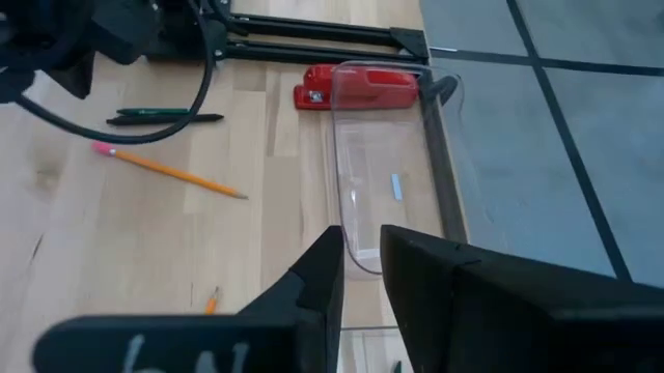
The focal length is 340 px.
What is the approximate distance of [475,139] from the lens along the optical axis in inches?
58.05

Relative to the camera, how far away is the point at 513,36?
180.9 centimetres

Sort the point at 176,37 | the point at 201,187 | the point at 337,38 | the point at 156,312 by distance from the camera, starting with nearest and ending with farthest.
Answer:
the point at 156,312, the point at 201,187, the point at 176,37, the point at 337,38

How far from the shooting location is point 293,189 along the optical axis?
439 mm

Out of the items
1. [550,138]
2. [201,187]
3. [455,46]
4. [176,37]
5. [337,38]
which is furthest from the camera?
[455,46]

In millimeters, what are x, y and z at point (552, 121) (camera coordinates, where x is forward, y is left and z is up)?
(1596, -1064, 305)

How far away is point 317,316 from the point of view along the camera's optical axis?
5.5cm

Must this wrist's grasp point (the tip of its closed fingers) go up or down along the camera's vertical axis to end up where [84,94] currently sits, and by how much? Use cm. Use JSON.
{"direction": "up", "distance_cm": 11.1}

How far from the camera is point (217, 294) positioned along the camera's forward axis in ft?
1.22

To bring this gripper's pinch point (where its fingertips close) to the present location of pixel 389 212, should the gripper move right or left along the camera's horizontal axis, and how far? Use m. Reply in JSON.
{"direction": "right", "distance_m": 0.069}

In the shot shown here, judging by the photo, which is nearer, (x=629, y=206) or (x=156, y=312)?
(x=156, y=312)

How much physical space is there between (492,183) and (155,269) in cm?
134.5

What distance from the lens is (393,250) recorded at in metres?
0.10

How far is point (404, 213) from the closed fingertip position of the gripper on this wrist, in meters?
0.35

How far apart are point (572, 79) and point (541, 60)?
0.18m

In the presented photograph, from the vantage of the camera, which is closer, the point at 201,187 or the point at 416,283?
the point at 416,283

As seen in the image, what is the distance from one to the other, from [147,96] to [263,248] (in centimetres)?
26.4

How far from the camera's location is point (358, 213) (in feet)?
1.44

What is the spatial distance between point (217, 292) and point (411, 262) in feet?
1.12

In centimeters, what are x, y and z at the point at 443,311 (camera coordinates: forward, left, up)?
(6.5, -2.2, -2.4)

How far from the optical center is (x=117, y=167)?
41.1cm

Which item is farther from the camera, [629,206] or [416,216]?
[629,206]

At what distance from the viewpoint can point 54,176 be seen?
393mm

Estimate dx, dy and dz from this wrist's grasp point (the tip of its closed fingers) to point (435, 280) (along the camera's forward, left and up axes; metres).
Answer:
(-0.039, -0.011, -0.001)

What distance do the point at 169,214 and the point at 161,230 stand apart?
0.02 metres

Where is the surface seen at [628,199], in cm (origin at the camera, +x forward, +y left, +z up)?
(147.8, -132.5, -6.2)

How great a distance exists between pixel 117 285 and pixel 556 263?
4.787ft
